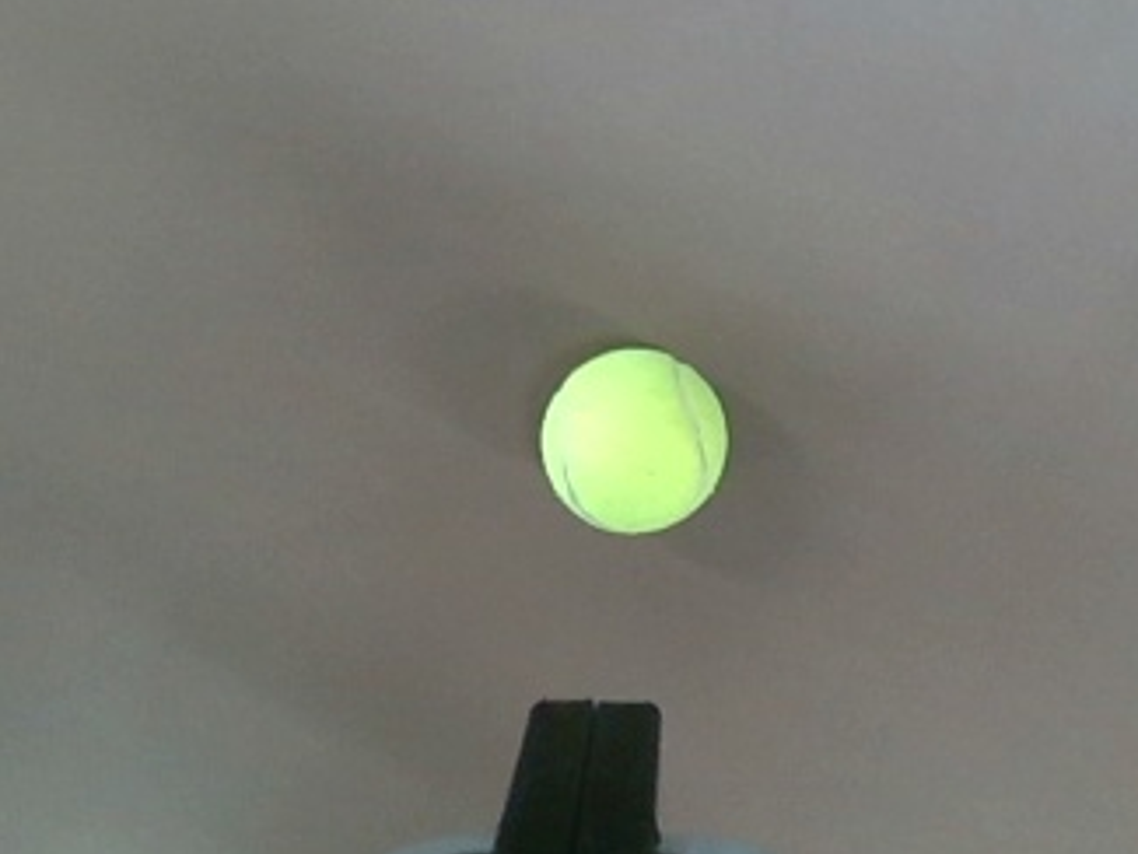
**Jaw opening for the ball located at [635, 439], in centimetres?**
6.9 centimetres

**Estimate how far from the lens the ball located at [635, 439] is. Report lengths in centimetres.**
48.5 centimetres

